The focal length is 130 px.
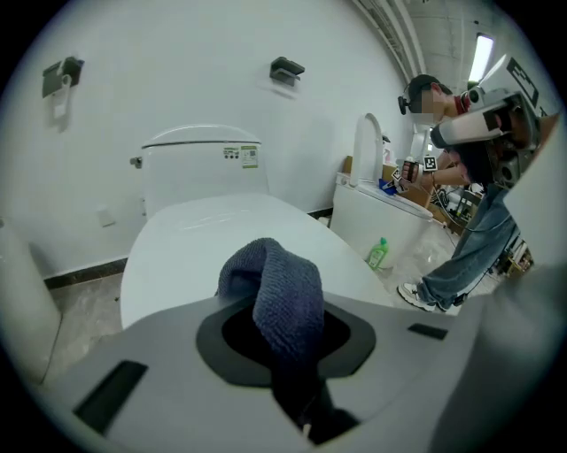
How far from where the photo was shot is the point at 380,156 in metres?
0.871

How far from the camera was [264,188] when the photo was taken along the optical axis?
462 mm

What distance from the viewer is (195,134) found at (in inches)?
11.51

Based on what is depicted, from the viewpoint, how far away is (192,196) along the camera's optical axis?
33.8cm

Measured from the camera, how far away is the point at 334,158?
1.097 metres

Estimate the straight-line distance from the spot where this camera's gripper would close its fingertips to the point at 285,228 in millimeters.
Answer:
162

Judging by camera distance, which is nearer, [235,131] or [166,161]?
[166,161]

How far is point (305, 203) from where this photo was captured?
113.7 centimetres

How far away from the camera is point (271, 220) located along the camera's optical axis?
0.918 ft

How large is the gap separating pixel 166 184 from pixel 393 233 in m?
1.030

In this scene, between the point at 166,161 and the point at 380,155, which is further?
the point at 380,155

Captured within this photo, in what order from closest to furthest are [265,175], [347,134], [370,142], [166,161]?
1. [166,161]
2. [265,175]
3. [370,142]
4. [347,134]

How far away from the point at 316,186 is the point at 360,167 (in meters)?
0.433

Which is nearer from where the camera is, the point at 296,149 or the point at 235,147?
the point at 235,147

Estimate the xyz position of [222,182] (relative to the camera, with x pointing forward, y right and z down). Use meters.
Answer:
(0.384, -0.189, -0.128)

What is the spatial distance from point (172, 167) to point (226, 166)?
15.6cm

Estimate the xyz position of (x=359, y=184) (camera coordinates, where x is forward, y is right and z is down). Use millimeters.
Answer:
(782, 489, -256)

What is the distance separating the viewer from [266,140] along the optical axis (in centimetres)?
69.2

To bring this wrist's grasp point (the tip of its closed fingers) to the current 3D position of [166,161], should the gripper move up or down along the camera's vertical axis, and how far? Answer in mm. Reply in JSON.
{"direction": "up", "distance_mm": 219}

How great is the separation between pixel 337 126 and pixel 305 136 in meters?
0.389

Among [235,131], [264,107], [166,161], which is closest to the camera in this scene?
[166,161]

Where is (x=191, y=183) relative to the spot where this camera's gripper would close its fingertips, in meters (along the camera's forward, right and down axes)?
(0.218, -0.268, -0.168)

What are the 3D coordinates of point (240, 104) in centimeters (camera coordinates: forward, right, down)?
(51.6, -21.4, -59.3)

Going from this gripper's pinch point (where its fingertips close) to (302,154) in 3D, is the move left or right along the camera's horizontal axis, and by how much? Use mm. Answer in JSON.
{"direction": "right", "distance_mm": 126}

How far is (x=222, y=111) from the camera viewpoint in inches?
19.22

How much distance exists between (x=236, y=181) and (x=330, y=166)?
3.217ft

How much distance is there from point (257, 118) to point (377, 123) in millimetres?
896
